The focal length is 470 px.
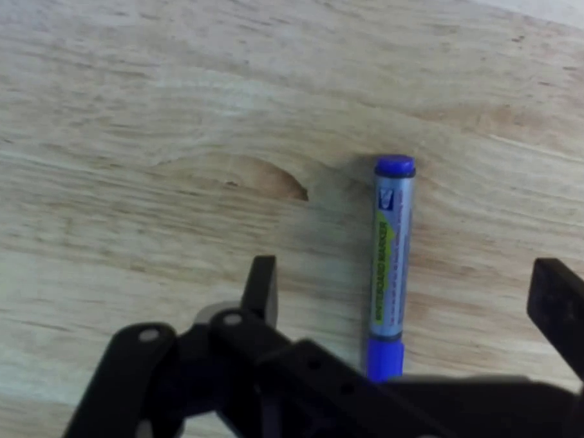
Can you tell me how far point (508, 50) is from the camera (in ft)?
0.67

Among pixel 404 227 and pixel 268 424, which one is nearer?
pixel 268 424

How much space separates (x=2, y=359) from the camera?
0.28 m

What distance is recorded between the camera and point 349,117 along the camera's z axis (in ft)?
0.72

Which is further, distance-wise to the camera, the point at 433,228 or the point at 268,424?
the point at 433,228

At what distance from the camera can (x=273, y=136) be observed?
22.4cm

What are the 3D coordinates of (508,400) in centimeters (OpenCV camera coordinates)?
(4.2, 3.5, 8.9)

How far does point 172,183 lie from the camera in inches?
9.26

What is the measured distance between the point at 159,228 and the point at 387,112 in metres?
0.13

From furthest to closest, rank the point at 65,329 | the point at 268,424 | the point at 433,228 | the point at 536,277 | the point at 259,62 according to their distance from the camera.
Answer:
the point at 65,329 → the point at 433,228 → the point at 259,62 → the point at 536,277 → the point at 268,424

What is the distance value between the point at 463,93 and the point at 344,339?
14.1 cm

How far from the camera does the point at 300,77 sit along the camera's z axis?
0.703 ft

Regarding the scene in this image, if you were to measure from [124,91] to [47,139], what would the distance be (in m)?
0.05

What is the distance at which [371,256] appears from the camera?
0.23 metres

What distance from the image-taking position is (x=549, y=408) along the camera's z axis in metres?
0.09

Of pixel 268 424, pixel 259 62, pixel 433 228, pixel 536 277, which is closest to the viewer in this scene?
pixel 268 424

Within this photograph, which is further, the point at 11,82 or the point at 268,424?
the point at 11,82

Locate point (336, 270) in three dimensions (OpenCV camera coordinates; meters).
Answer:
(0.023, 0.027, 0.246)

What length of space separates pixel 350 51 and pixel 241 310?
0.14 meters

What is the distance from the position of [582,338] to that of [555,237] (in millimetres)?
121

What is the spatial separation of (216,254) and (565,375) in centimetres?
20.7

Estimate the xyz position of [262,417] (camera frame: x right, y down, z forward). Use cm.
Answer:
(-0.6, 4.2, 9.9)

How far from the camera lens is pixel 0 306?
26.5cm
